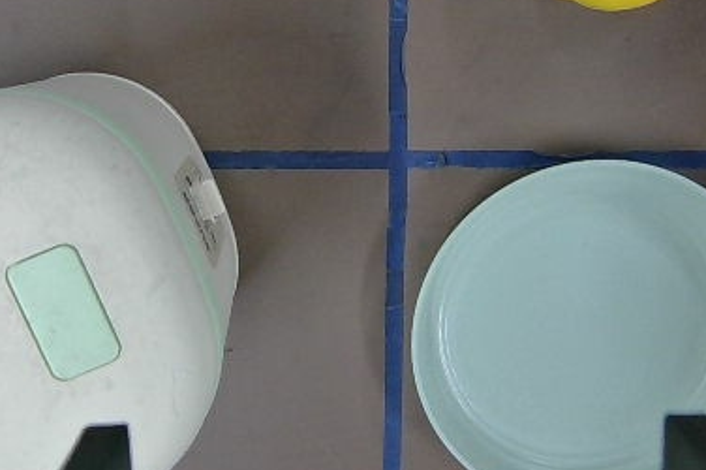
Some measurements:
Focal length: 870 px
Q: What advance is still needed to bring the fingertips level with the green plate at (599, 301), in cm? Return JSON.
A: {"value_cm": 32.8}
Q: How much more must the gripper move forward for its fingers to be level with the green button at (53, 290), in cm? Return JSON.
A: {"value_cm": 13.9}
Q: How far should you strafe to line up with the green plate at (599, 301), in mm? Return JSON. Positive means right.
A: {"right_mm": 142}
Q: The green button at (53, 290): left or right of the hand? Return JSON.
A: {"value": "left"}
